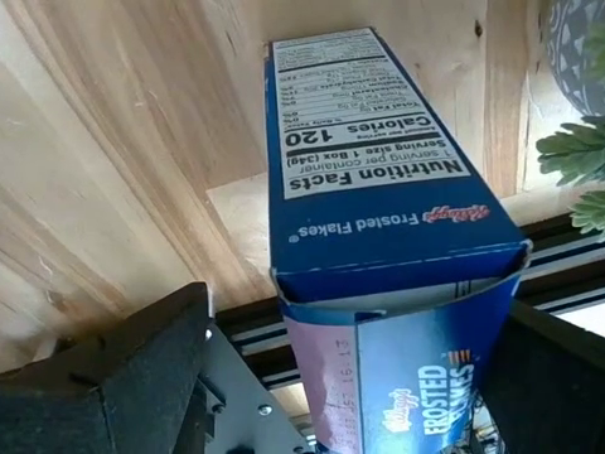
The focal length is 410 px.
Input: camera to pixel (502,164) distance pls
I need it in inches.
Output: 8.3 inches
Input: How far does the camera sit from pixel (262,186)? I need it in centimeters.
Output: 19.9 centimeters
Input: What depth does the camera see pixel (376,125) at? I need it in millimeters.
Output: 96 millimeters
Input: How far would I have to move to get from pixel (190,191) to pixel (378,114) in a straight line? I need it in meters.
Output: 0.120 meters
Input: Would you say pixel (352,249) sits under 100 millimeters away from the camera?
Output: yes
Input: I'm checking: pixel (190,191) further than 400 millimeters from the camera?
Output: no
